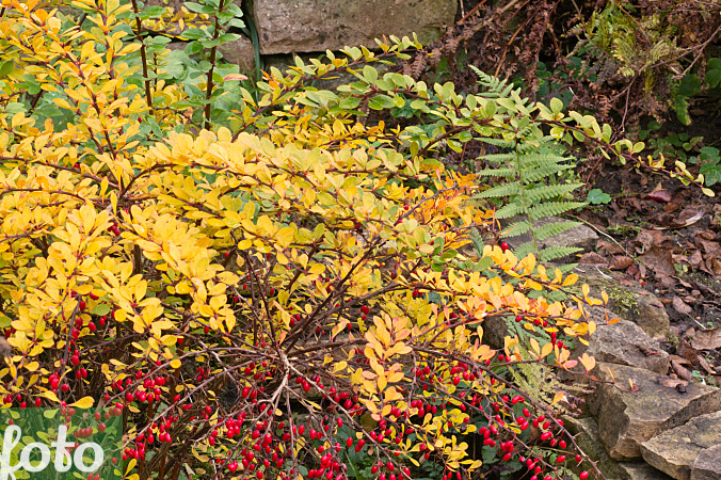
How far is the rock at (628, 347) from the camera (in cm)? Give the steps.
Opposite edges: (589, 339), (669, 355)
Physical size ≈ 27.0 cm
Size in pixels = sqrt((669 - 589)^2 + (355 - 339)^2) = 82 px
Focal length ≈ 840 px
Depth = focal length * physical size / size in pixels = 840 * 27.0 / 82 = 276.6 cm
